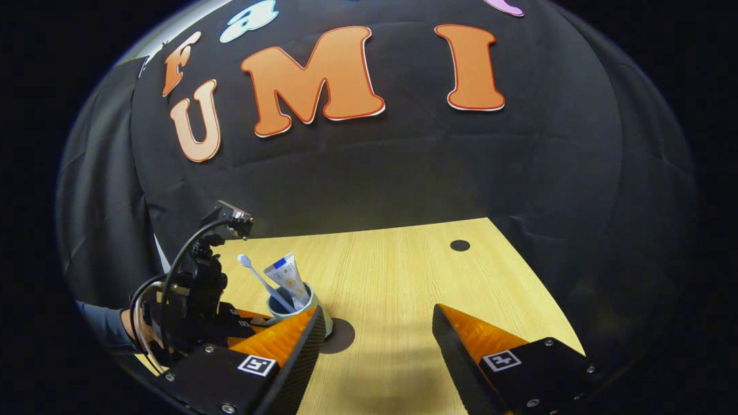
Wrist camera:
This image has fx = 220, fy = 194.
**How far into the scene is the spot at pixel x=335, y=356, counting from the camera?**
I'd say 0.281 metres.

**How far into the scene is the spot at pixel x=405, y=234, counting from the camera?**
I'd say 0.613 metres.

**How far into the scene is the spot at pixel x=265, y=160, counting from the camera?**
I'd say 0.571 metres.

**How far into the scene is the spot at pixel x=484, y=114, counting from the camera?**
I'd say 0.418 metres.

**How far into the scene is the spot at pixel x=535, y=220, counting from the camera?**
I'd say 0.527 metres.

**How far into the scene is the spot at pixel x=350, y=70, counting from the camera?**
I'd say 0.402 metres.

